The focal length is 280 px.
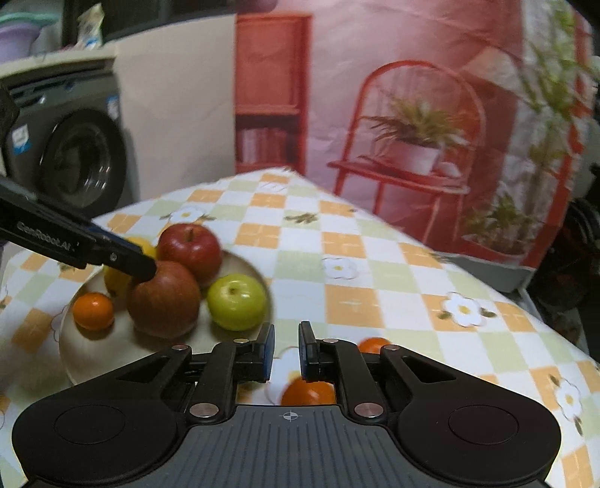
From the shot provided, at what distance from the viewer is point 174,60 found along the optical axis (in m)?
0.857

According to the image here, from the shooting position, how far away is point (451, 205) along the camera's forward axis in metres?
0.778

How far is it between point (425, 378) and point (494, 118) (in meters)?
0.899

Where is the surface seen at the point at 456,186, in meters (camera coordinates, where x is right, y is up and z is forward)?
(0.529, 0.238, 0.739)

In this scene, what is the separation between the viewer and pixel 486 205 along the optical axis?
0.752 metres

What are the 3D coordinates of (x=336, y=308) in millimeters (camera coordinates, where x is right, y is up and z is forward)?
(48, -45, 267)

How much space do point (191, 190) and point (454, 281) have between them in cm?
44.8

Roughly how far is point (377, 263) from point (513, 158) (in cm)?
76.8

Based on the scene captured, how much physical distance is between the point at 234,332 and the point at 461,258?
0.946 m

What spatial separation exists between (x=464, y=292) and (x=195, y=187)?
1.542ft

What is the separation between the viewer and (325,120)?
69.4 centimetres

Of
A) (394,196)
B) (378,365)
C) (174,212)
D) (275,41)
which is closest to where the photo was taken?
(378,365)

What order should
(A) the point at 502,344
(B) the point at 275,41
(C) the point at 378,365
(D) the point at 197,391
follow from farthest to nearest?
(B) the point at 275,41
(A) the point at 502,344
(C) the point at 378,365
(D) the point at 197,391

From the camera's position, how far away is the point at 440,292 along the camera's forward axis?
0.293 metres

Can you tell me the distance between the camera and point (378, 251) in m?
0.353

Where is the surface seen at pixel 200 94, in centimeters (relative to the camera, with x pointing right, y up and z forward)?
(-34.9, 67.4, 94.5)

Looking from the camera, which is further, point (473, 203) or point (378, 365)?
point (473, 203)

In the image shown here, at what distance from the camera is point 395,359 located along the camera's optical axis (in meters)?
0.080

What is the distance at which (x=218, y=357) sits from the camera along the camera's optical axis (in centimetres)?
8.8

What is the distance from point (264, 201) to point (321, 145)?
39.1 centimetres

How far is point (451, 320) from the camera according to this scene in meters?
0.257

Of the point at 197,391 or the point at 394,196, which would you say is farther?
the point at 394,196

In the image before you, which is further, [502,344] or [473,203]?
[473,203]
